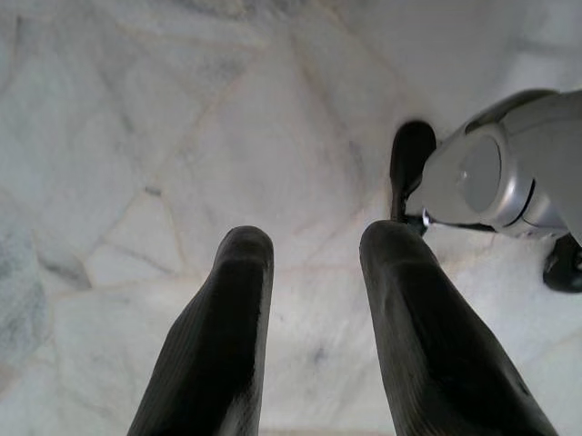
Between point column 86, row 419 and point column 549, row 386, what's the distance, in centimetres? Approximately 85.9 centimetres.
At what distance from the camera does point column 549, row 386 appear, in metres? Approximately 0.629 metres.
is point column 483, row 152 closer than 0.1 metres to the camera No.
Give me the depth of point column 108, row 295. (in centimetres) Approximately 68.1 centimetres.
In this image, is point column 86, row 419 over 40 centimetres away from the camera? Yes.
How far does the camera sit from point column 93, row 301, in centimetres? Approximately 68.6 centimetres.
